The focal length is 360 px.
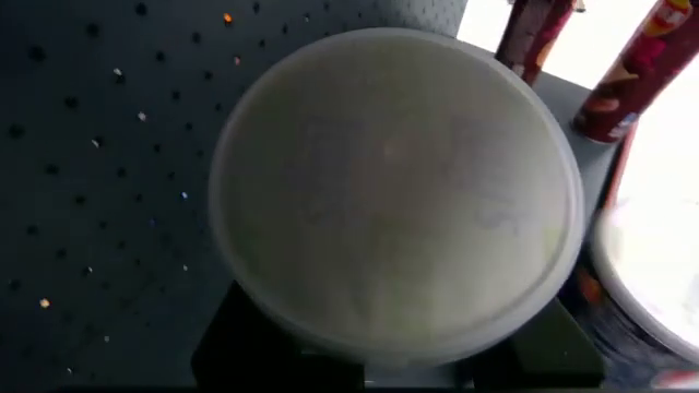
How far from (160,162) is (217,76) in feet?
0.249

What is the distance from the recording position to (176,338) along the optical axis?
13.09 inches

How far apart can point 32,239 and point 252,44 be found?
0.197 metres

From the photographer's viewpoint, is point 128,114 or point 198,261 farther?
point 198,261

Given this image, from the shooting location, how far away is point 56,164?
0.675 ft

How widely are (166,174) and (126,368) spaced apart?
171 mm

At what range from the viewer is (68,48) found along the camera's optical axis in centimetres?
18.6

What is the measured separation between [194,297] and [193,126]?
0.162 m

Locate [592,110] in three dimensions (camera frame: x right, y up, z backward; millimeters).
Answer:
(317, 120, -462)

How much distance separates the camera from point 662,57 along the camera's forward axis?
1.282ft

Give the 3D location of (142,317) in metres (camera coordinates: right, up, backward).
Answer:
(-0.171, -0.095, -0.298)

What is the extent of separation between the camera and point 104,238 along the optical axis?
0.248m

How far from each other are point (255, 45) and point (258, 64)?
1.5 centimetres

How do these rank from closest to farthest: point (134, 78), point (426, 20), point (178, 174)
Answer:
point (134, 78) → point (178, 174) → point (426, 20)

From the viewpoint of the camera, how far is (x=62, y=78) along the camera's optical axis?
0.189m

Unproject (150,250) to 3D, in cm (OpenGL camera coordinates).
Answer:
(-15.6, -3.7, -28.2)

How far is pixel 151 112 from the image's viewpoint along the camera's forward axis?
0.240 meters

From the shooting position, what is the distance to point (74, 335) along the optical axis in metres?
0.256

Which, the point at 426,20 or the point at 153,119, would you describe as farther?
the point at 426,20

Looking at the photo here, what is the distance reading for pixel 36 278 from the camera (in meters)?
0.221

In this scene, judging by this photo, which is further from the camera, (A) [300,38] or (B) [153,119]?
(A) [300,38]

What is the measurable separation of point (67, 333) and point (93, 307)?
22 millimetres

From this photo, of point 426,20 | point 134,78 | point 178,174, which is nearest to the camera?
point 134,78
